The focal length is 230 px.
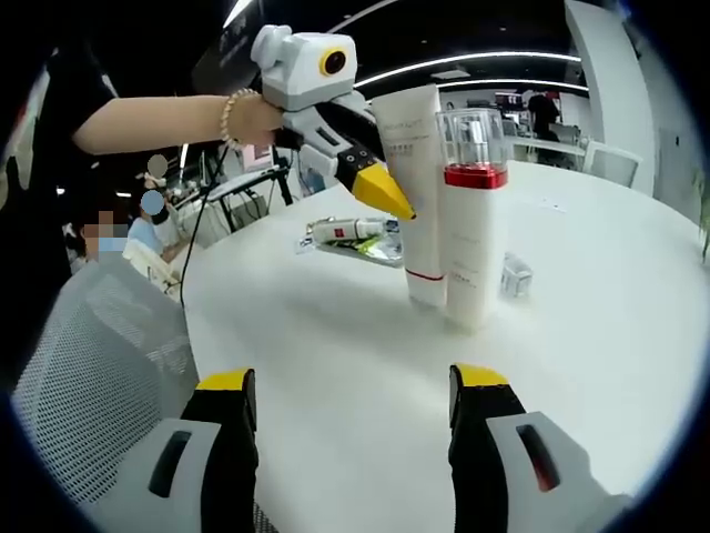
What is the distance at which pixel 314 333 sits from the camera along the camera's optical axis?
0.221 m

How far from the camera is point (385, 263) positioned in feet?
0.982

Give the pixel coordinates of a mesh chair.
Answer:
(94,379)

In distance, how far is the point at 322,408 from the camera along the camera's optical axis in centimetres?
15.0

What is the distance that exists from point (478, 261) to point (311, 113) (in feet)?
0.579

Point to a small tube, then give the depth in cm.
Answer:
(346, 229), 36.7 cm

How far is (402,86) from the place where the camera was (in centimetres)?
417.1

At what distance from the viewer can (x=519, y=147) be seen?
177.6cm

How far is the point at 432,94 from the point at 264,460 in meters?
0.278

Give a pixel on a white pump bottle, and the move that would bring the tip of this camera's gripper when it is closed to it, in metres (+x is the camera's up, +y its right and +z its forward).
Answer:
(469, 223), offset (0.082, 0.062, 0.004)

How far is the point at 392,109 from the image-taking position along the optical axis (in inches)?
5.74

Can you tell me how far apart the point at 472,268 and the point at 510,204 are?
13.82 inches

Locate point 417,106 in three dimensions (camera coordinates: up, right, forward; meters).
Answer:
(0.113, 0.046, 0.131)

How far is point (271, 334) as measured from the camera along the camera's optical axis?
232 millimetres

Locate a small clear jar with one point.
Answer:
[511, 273]

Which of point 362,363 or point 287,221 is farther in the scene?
point 287,221

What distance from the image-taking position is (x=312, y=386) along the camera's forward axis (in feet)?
0.552

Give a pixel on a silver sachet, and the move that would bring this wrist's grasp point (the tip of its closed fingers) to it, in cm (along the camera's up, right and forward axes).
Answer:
(372, 247), offset (8.4, 1.8, 21.0)

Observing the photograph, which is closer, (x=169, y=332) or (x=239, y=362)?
(x=239, y=362)

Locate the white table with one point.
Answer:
(620, 322)

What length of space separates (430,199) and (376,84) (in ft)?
19.310

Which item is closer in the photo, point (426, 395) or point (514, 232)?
point (426, 395)

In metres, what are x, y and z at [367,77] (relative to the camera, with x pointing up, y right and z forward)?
(4.218, 0.350, 3.947)
